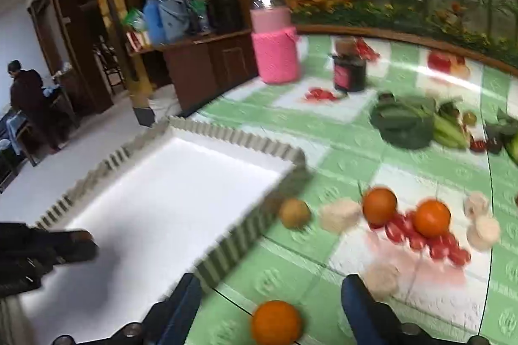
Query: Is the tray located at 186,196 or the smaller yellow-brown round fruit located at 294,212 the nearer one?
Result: the smaller yellow-brown round fruit
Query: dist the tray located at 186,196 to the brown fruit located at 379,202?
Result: 18.4 cm
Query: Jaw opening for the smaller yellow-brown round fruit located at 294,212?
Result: 2.6 cm
